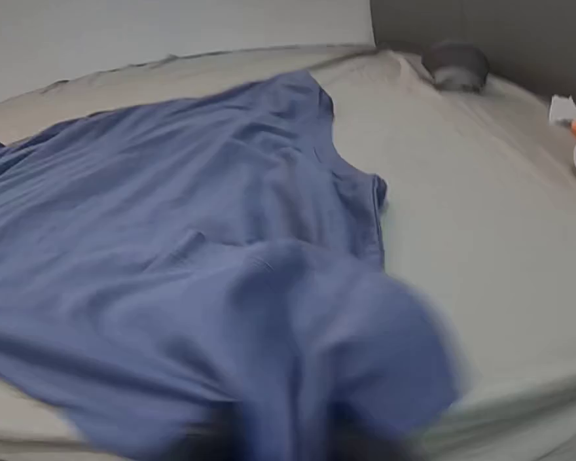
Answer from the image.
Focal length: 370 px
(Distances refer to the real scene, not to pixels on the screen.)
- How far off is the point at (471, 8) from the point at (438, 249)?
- 71.3 cm.
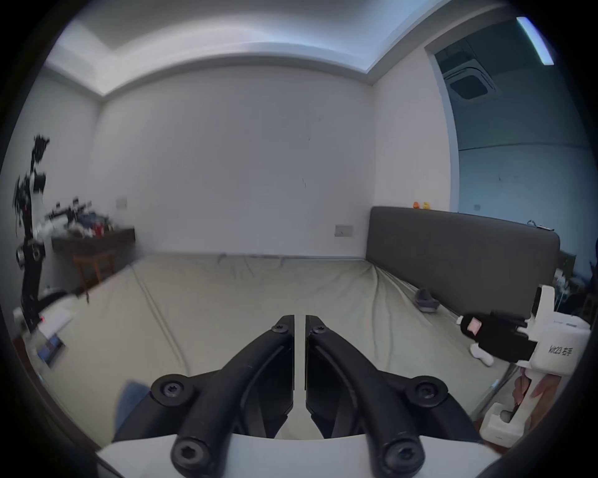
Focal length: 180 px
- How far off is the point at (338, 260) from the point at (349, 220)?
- 37.0 cm.
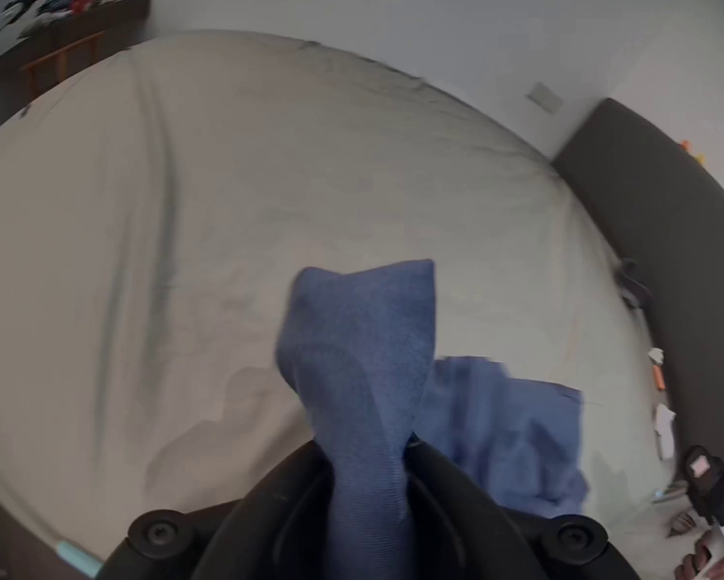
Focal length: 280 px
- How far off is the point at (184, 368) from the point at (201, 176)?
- 21.7 cm.
